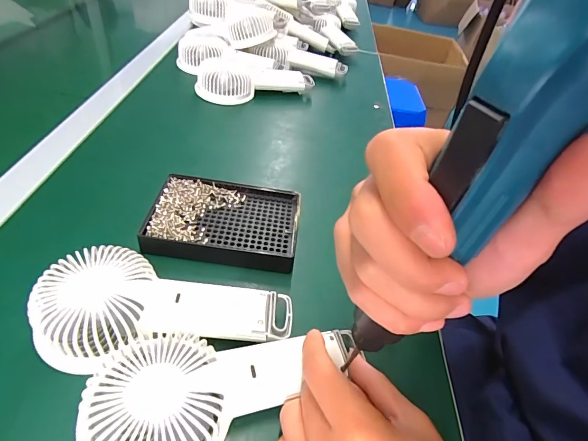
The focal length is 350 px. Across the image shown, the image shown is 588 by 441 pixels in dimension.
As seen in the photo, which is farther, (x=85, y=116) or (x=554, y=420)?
(x=85, y=116)

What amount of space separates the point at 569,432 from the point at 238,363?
0.791ft

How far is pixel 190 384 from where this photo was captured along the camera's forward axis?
0.21m

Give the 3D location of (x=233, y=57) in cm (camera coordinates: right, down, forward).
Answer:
(-9.7, -25.9, 54.9)

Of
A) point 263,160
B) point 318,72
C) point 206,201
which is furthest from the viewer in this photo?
point 318,72

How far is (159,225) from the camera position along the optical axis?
315 mm

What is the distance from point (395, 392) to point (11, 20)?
1.10 metres

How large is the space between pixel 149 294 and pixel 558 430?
315 mm

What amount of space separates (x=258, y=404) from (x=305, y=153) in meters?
0.31

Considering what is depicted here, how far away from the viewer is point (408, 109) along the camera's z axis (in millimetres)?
1158

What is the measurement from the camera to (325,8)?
749 millimetres

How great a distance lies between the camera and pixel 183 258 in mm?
318

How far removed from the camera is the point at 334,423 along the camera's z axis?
17.3cm

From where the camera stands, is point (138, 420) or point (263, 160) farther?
point (263, 160)

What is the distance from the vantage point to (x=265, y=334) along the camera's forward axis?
10.13 inches

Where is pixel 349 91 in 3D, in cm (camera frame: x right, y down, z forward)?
(9.6, -22.8, 61.1)

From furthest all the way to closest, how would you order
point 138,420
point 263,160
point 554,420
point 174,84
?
1. point 174,84
2. point 263,160
3. point 554,420
4. point 138,420

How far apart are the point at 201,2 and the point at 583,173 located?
677 millimetres

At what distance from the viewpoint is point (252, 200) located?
363 mm

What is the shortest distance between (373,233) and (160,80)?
1.665 ft

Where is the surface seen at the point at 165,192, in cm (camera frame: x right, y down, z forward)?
(-12.6, -2.8, 34.2)

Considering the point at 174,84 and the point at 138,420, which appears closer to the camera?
the point at 138,420

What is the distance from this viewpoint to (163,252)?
0.31 meters
